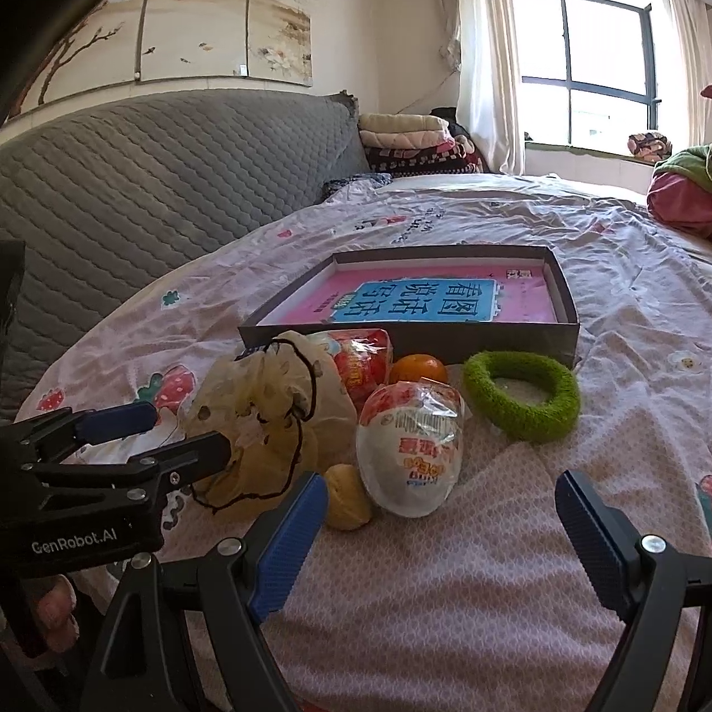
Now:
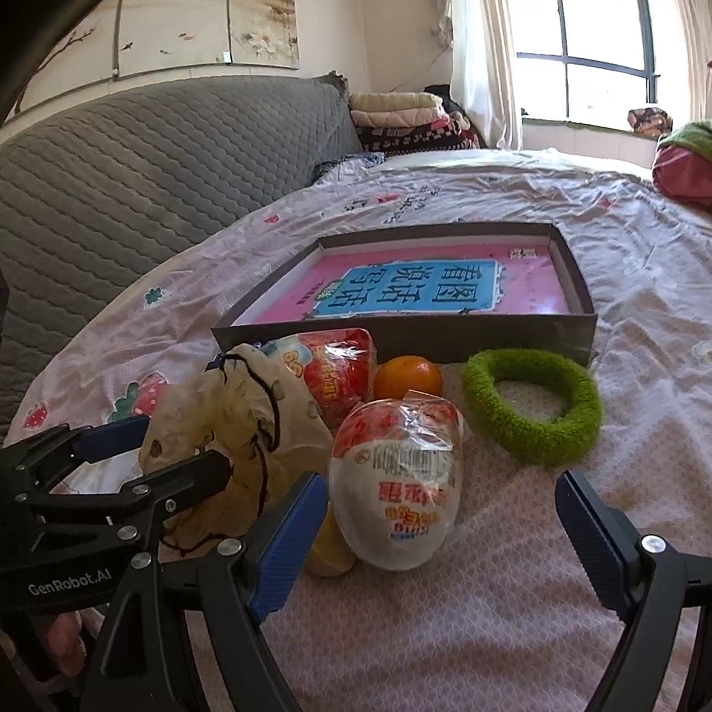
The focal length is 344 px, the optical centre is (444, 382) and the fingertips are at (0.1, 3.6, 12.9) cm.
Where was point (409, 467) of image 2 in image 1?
[424, 427]
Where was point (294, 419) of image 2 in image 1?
[325, 397]
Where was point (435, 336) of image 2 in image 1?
[440, 342]
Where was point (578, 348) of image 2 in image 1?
[563, 353]
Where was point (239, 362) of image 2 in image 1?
[284, 346]
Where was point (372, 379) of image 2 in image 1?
[389, 371]
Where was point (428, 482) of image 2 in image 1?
[438, 440]
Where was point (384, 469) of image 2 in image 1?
[404, 428]
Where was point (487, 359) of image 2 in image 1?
[484, 358]
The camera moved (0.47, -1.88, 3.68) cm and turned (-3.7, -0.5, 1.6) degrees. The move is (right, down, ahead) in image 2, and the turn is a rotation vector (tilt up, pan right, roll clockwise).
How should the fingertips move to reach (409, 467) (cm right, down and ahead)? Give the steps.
Same point in image 1: (424, 427)
Lens distortion: small
Without the rotation = (424, 427) rotated by (3.7, 0.5, -1.6) degrees = (428, 405)
Parallax in y = 405 − 467 = -62 px
Pixels from centre = 405 − 382 = 23 px
Depth = (focal length × move down − pixels from centre × move ahead) ÷ parallax = (344 × (-1.88) − 23 × 3.68) ÷ (-62) = (-646.72 − 84.64) ÷ (-62) = -731.36 ÷ (-62) = 11.8 cm
Right of the camera = (x − centre x) × depth ÷ focal length = (409 − 444) × 11.8 ÷ 344 = -1.2 cm
Down from the camera = (y − centre y) × depth ÷ focal length = (467 − 382) × 11.8 ÷ 344 = 2.9 cm
Offset = (right, down, depth) − fingertips = (-1.2, 2.9, 11.8) − (0.1, 3.6, 12.9) = (-1.3, -0.7, -1.1) cm
Between the fingers? yes
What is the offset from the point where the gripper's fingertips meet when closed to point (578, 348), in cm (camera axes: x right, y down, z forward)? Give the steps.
Same point in image 1: (563, 353)
Lens distortion: small
Without the rotation = (563, 353) rotated by (3.7, 0.5, -1.6) degrees = (566, 327)
Parallax in y = 327 − 348 = -21 px
Pixels from centre = 327 − 382 = -55 px
Depth = (focal length × move down − pixels from centre × move ahead) ÷ parallax = (344 × (-1.88) − (-55) × 3.68) ÷ (-21) = (-646.72 − (-202.4)) ÷ (-21) = -444.32 ÷ (-21) = 21.2 cm
Right of the camera ≈ 8.8 cm
Down from the camera ≈ -2.3 cm
Offset = (right, down, depth) − fingertips = (8.8, -2.3, 21.2) − (0.1, 3.6, 12.9) = (8.7, -5.9, 8.3) cm
Between the fingers? no
